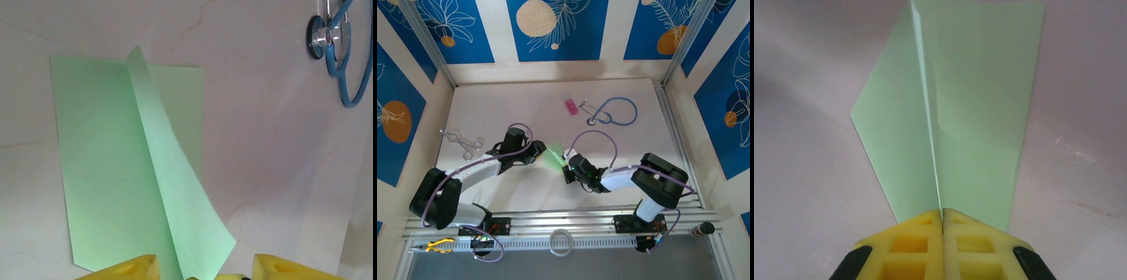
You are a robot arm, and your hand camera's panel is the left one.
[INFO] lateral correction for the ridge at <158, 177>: left
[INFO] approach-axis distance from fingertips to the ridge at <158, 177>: 8.4 centimeters
